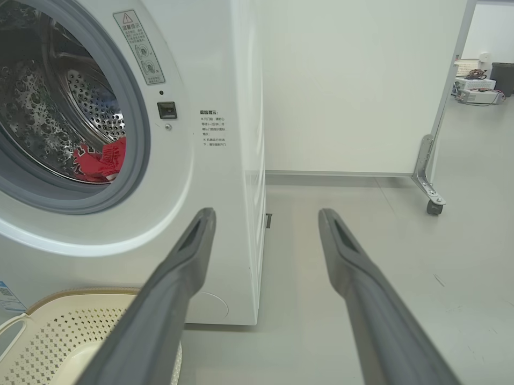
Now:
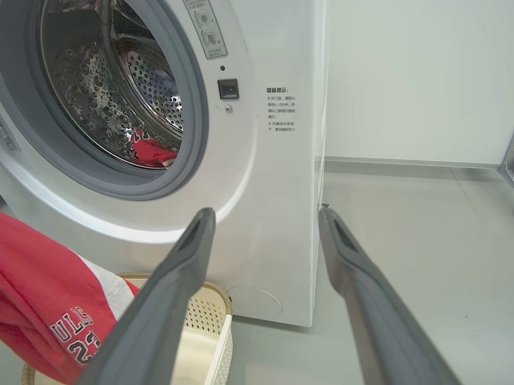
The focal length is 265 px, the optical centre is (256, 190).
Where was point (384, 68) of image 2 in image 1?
[313, 92]
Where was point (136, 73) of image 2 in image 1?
[77, 90]
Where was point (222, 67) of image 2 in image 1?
[161, 92]
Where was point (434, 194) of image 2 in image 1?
[361, 200]
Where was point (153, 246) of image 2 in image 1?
[98, 259]
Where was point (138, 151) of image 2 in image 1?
[82, 165]
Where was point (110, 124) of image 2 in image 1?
[49, 141]
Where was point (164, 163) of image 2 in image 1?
[108, 177]
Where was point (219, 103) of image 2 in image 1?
[159, 122]
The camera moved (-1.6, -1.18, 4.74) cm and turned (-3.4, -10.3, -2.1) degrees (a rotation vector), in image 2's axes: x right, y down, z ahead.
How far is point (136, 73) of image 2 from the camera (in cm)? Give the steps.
In image 1: (77, 90)
Lens distortion: small
With the camera's turn undone = (77, 90) rotated by (3.4, 10.3, 2.1) degrees = (140, 77)
Disparity in x = 140 - 136 = 4 px, too small to triangulate
Estimated depth ≈ 63.5 cm
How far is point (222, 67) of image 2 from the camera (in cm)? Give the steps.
In image 1: (161, 92)
Lens distortion: small
With the camera's turn undone = (161, 92) rotated by (3.4, 10.3, 2.1) degrees = (214, 76)
Disparity in y = 76 - 67 = 9 px, too small to triangulate
Estimated depth ≈ 26.9 cm
